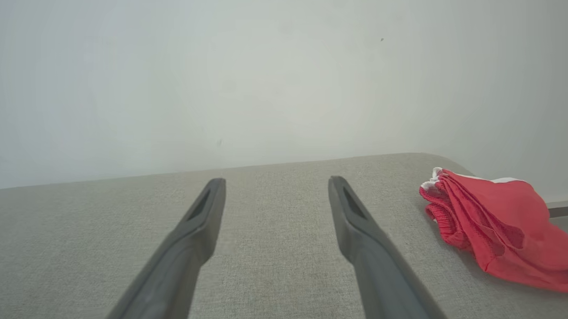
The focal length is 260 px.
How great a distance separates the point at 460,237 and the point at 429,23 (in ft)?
1.618

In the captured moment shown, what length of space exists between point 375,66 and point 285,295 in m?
0.529

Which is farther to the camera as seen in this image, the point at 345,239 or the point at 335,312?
the point at 335,312

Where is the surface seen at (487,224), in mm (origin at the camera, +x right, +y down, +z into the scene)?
(198, 63, 241)

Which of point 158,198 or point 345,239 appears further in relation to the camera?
point 158,198

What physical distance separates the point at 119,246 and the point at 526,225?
0.450m

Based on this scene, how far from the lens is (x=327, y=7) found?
0.541 metres

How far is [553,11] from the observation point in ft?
1.768

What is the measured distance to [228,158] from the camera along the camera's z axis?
67.1cm

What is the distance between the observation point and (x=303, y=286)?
240 millimetres

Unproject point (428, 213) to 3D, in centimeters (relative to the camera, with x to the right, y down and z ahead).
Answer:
(18.0, 6.6, 31.3)

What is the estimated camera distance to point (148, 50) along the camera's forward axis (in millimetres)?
567

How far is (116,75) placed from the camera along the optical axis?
58.6cm

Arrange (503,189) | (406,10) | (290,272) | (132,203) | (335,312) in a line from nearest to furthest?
(335,312), (290,272), (503,189), (132,203), (406,10)

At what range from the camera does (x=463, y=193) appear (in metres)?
0.280

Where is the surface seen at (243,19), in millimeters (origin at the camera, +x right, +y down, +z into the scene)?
(-83, -288, 548)

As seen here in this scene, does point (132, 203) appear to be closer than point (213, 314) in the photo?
No

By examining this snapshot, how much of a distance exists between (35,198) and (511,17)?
3.248 feet

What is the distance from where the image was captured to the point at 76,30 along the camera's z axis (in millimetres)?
546

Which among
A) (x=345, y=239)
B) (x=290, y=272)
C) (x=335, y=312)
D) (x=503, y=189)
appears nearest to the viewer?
(x=345, y=239)

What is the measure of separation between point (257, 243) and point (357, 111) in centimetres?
44.8

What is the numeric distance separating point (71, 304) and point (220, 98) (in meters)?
0.475

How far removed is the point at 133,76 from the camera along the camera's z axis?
1.928 ft
